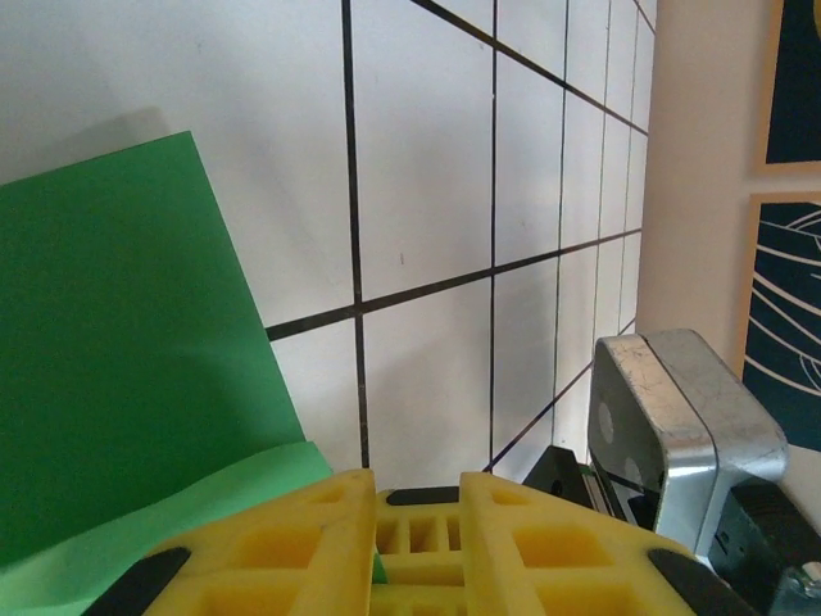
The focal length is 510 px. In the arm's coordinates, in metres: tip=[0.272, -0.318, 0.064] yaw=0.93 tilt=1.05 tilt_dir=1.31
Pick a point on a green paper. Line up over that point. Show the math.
Green paper: pixel (141, 379)
Where the gripper would land: (230, 438)
Offset right in the picture ≈ -0.021 m
Offset up in the picture ≈ 0.019 m
Picture right, in the arm's axes = (cos(yaw), sin(yaw)) = (cos(0.93), sin(0.93)) = (0.598, 0.802)
Picture up, in the arm's axes = (-sin(yaw), cos(yaw)) = (-0.802, 0.598)
Move = offset right * picture right + offset up * picture up = -0.021 * (0.598, 0.802) + 0.019 * (-0.802, 0.598) = (-0.028, -0.005) m
New position = tip + move = (0.272, -0.318) + (-0.028, -0.005) = (0.244, -0.323) m
Length of the move = sqrt((-0.028)^2 + (-0.005)^2) = 0.028 m
Lined up before the move (within 0.02 m)? 0.028 >= 0.02, so no
